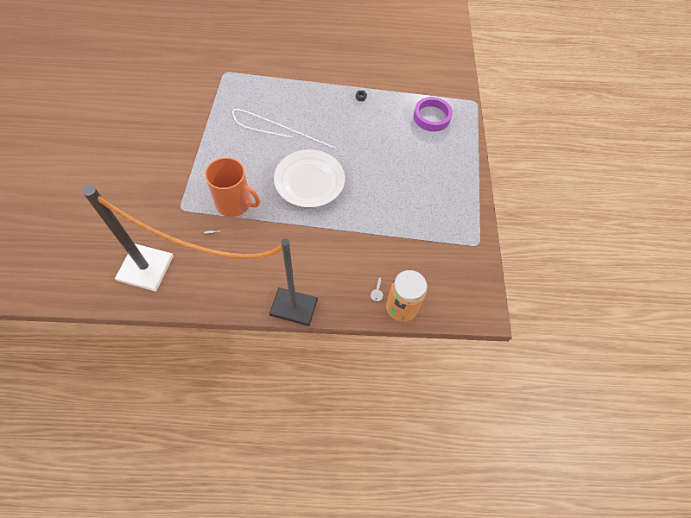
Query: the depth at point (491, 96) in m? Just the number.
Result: 2.36
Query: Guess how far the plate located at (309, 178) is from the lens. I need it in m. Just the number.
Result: 1.14
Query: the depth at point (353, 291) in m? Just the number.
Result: 1.02
